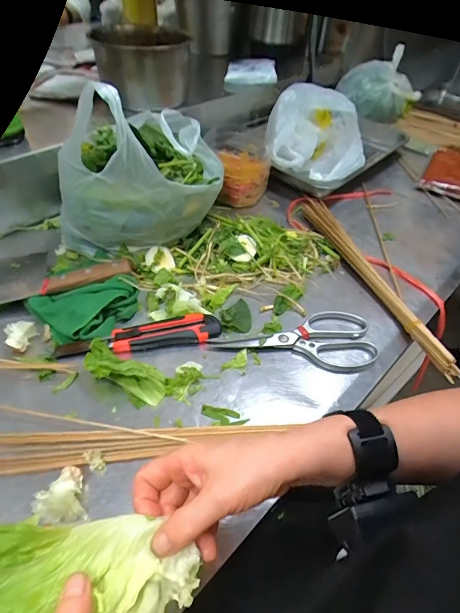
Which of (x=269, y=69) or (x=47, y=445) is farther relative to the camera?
(x=269, y=69)

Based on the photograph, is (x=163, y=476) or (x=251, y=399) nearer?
(x=163, y=476)

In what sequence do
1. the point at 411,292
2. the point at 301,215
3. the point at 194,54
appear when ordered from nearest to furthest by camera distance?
the point at 411,292 → the point at 301,215 → the point at 194,54

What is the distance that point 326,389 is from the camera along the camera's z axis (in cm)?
46.9

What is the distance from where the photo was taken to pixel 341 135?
0.88 meters

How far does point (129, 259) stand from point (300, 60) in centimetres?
94.8

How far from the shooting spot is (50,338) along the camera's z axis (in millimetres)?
495

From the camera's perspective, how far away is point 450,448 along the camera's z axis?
286mm

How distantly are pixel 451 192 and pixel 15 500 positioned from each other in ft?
3.02

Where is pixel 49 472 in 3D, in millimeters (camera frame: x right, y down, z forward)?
(-184, 169, 384)

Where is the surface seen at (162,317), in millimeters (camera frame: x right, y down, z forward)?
(-96, 15, 534)

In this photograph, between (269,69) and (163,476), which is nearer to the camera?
(163,476)

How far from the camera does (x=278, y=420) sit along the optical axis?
431 mm

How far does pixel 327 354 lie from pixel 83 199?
400mm

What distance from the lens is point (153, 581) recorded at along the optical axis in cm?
24.4

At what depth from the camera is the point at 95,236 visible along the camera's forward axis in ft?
1.87

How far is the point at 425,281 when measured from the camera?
24.48 inches

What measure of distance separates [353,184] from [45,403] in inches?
28.99

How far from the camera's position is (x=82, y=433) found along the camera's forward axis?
408 mm

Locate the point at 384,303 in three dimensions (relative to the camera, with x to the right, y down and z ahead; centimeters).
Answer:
(23.6, -0.5, 57.8)

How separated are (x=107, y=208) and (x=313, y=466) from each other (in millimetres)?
440

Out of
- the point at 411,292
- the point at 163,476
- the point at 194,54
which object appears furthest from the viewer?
the point at 194,54

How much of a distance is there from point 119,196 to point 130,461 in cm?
34.6
